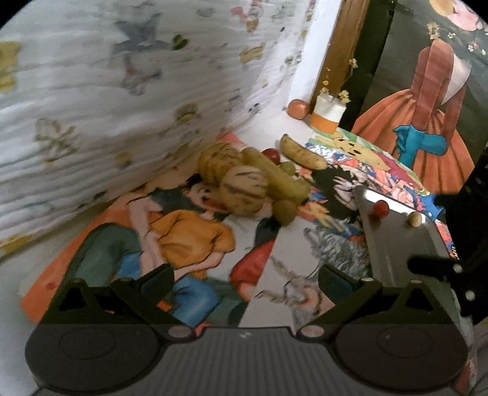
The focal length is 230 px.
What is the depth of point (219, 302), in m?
0.161
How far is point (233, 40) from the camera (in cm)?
19.7
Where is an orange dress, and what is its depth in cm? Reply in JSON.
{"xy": [383, 121], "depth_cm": 71.9}
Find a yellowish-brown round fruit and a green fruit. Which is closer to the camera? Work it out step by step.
Yellowish-brown round fruit: at (244, 185), depth ≈ 21.5 cm
Green fruit: at (283, 209), depth ≈ 23.8 cm
Depths: 21.5 < 23.8
Answer: yellowish-brown round fruit
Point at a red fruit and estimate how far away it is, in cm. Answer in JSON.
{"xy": [380, 208], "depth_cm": 30.4}
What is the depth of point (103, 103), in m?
0.117
